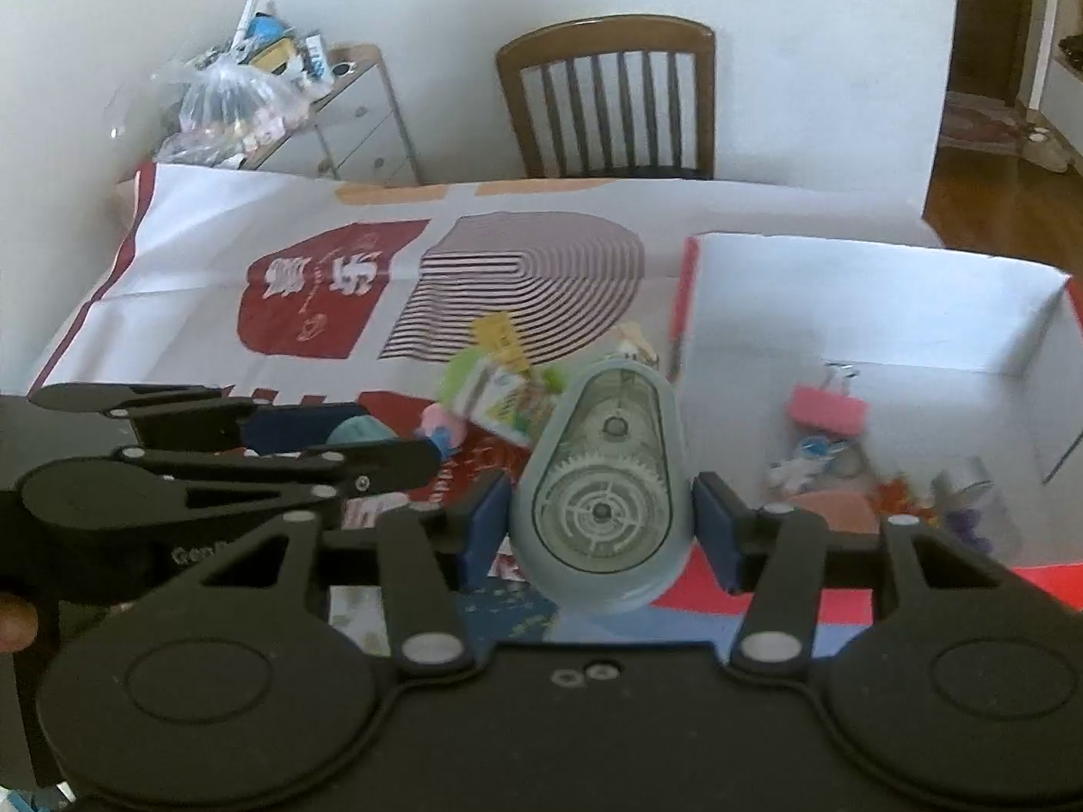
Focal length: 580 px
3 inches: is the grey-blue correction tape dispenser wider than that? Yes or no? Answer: No
